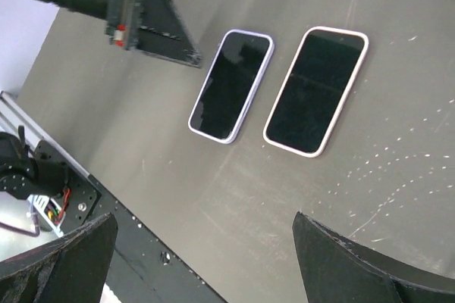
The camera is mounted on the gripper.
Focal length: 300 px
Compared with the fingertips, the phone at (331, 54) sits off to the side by 14.4 cm right.
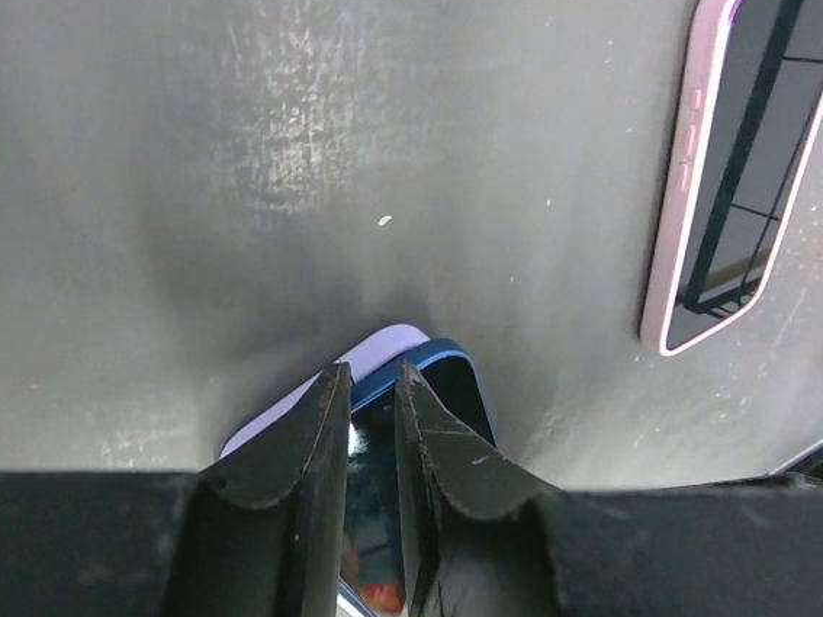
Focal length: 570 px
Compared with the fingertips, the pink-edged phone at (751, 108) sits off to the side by 13.5 cm right.
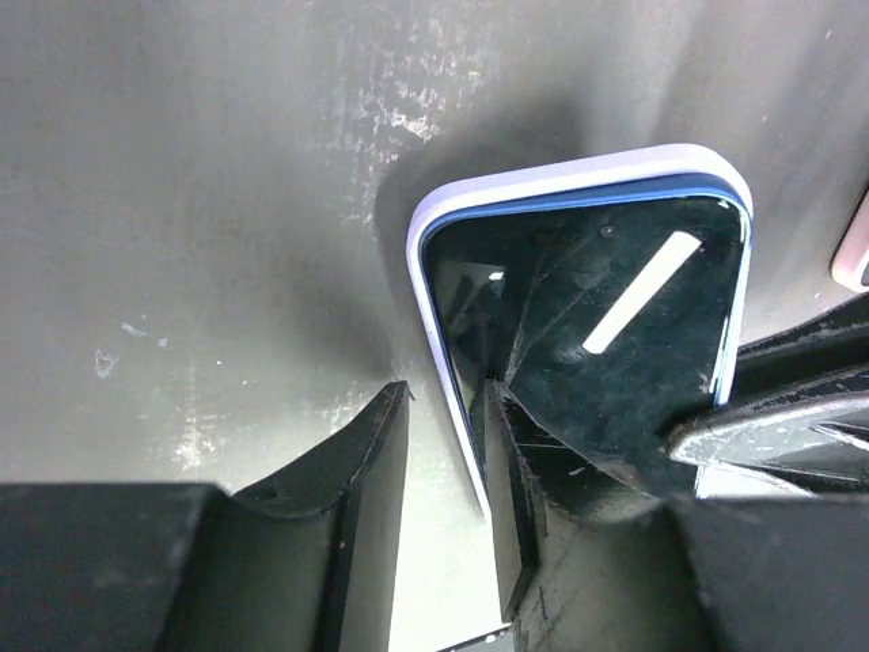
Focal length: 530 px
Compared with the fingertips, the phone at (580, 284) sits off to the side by 3.1 cm right.
